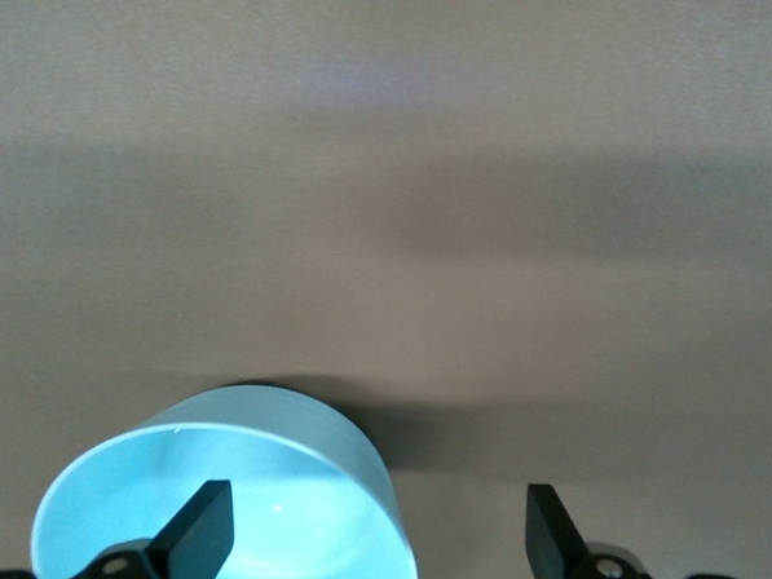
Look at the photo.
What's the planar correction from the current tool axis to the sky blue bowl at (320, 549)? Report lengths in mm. 29 mm to the left; 42 mm down
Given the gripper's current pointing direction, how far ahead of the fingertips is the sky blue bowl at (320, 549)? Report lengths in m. 0.036 m
